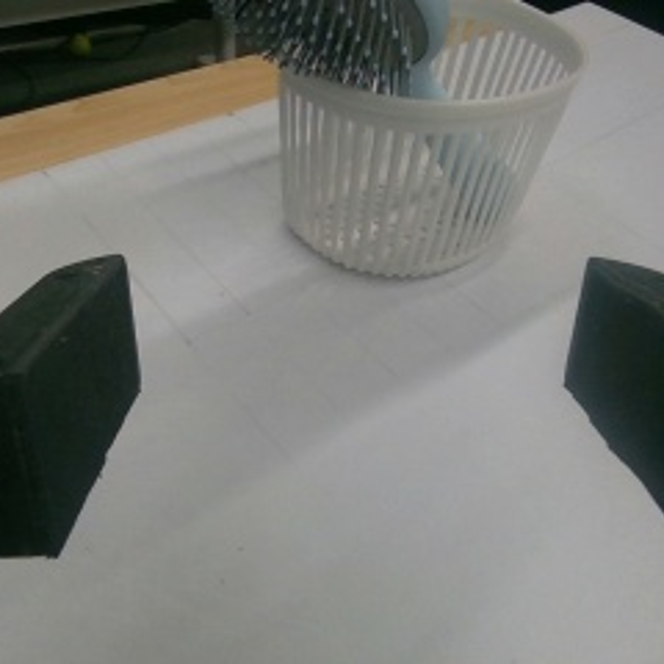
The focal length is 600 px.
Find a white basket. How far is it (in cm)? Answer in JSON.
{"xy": [408, 170], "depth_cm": 23.8}
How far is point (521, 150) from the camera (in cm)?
25.3
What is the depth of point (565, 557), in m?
0.204
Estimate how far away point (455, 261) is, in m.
0.289
